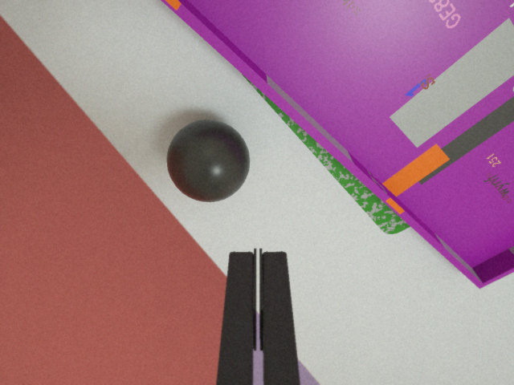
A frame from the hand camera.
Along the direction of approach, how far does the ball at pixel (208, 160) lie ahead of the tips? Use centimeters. About 5.4 centimeters.
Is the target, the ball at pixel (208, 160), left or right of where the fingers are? The ball at pixel (208, 160)? left.
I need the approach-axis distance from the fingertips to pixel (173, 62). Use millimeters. 92 millimeters.
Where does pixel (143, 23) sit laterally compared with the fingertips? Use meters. Probably 0.053 meters left.
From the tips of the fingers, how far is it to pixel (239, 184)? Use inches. That's about 2.4 inches.
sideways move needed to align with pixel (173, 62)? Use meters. It comes to 0.042 meters left.
